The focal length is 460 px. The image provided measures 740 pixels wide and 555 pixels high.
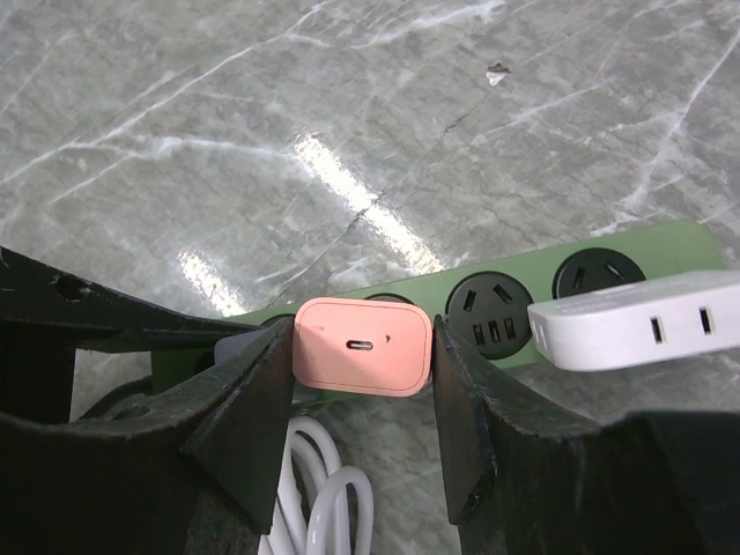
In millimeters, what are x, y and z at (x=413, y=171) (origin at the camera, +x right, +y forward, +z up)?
(18, 235, 53)

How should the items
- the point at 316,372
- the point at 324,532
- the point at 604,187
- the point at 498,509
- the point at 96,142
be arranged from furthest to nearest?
the point at 96,142, the point at 604,187, the point at 324,532, the point at 316,372, the point at 498,509

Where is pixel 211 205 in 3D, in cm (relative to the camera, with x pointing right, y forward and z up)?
(-9.3, 25.0, 3.9)

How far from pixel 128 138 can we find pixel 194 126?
4.2cm

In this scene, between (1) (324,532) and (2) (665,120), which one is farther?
(2) (665,120)

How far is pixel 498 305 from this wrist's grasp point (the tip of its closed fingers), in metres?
0.064

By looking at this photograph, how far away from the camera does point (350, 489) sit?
21.4 cm

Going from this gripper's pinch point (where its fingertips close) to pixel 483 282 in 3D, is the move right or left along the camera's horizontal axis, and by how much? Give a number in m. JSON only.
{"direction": "right", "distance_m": 0.049}

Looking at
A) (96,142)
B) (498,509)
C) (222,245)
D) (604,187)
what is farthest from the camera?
(96,142)

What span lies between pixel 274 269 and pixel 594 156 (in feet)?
0.560

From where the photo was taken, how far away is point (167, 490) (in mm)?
60

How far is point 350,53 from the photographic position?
252 millimetres

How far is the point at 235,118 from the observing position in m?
0.257

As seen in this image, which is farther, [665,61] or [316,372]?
[665,61]

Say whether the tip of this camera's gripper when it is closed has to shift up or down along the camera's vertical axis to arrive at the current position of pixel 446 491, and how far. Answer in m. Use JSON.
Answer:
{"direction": "down", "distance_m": 0.033}

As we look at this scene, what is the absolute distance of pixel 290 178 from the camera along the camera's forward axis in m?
0.245

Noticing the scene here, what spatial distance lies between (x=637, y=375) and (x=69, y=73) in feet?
1.190

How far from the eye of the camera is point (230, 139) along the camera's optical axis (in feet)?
0.837

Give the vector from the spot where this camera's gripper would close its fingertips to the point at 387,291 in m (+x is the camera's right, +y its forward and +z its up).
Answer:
(0.009, 0.053, 0.011)

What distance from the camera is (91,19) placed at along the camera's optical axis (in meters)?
0.285

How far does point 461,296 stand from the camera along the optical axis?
187 mm

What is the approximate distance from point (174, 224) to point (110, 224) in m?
0.041

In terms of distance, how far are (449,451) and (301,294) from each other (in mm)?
145

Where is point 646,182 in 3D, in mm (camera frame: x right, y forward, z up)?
(128, 215, 44)

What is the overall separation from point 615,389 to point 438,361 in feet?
0.404

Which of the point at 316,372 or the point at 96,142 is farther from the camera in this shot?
the point at 96,142

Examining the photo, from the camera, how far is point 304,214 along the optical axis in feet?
0.789
